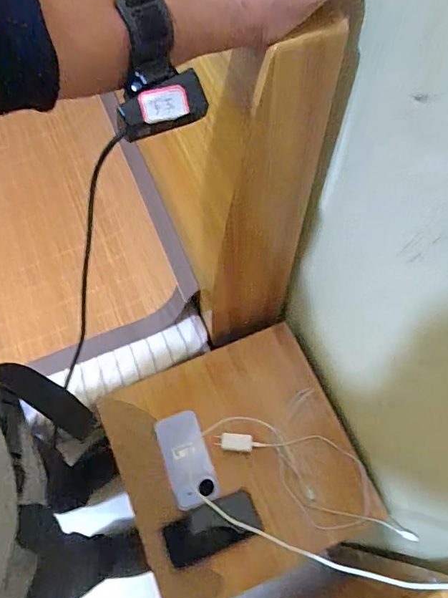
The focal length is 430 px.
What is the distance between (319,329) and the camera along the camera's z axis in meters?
0.769

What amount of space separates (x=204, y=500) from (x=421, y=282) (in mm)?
501

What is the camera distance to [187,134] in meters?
0.576

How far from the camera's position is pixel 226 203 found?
0.655 m

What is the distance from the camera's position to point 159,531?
27.09 inches

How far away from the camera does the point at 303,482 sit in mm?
722

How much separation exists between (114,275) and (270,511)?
0.574 meters

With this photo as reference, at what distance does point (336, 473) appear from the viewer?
2.380ft

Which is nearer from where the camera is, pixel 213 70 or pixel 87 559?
pixel 213 70

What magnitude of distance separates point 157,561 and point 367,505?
36.5 cm

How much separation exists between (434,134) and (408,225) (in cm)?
9.9

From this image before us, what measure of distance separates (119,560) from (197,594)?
1.797 ft

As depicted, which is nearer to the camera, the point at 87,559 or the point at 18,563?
the point at 18,563

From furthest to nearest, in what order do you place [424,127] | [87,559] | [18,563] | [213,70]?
[87,559] → [213,70] → [424,127] → [18,563]

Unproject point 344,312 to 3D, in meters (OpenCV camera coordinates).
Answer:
(0.196, 0.023, 0.686)

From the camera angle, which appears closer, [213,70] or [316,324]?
[213,70]

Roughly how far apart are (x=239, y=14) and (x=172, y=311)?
0.580m

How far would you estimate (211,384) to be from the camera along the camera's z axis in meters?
0.817

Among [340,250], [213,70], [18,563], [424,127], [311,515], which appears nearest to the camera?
[18,563]

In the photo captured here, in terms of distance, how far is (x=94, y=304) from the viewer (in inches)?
35.99

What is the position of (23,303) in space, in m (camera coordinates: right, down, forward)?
(-0.434, 0.012, 0.936)

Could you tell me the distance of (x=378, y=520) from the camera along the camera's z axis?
68.5cm

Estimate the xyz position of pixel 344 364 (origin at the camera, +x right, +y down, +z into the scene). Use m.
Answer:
(0.209, 0.115, 0.725)
